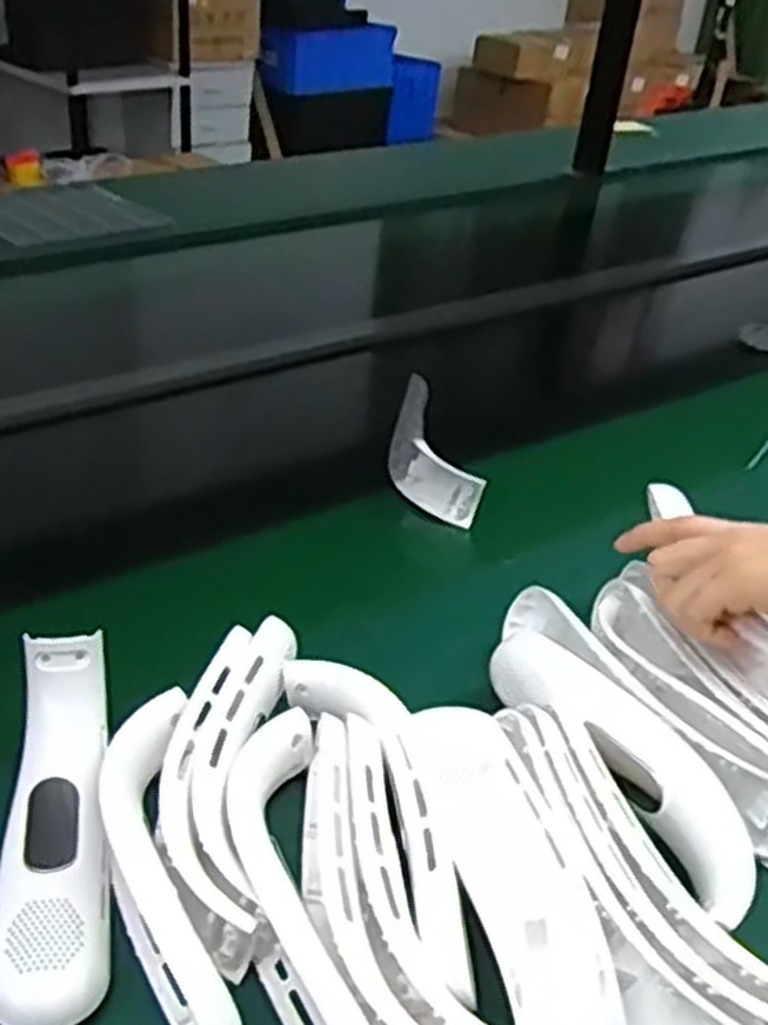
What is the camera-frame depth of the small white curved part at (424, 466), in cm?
79.6
